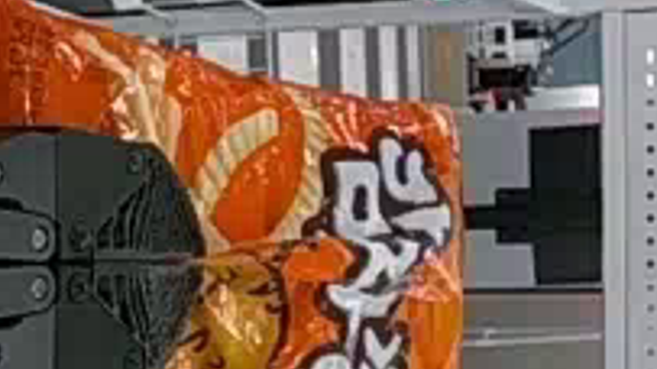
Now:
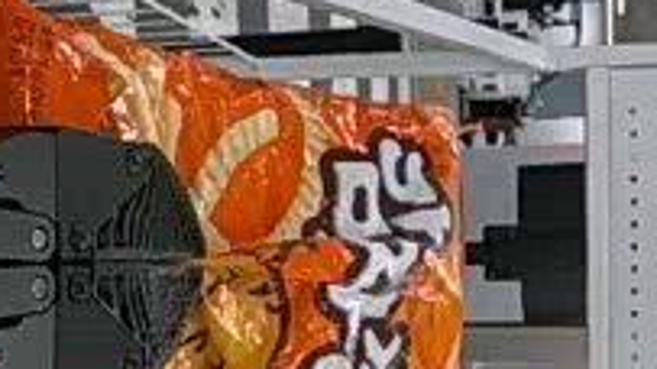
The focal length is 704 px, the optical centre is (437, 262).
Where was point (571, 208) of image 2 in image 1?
[583, 169]
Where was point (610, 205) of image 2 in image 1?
[626, 157]
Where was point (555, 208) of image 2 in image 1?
[567, 170]
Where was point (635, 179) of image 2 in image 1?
[652, 127]
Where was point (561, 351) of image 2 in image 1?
[574, 316]
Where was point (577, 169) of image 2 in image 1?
[592, 130]
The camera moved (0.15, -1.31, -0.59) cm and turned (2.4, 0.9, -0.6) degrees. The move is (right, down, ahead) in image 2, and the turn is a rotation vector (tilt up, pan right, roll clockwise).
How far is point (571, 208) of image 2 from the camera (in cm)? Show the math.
In image 1: (583, 169)
Lens distortion: small
Without the rotation = (583, 169) rotated by (-2.4, -0.9, 0.6) degrees = (572, 201)
Disparity in y = 201 − 208 = -7 px, too small to triangulate
Depth ≈ 143.5 cm
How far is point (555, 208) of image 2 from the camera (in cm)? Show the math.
In image 1: (567, 170)
Lens distortion: small
Without the rotation = (567, 170) rotated by (-2.4, -0.9, 0.6) degrees = (556, 201)
Disparity in y = 201 − 208 = -7 px, too small to triangulate
Depth ≈ 143.7 cm
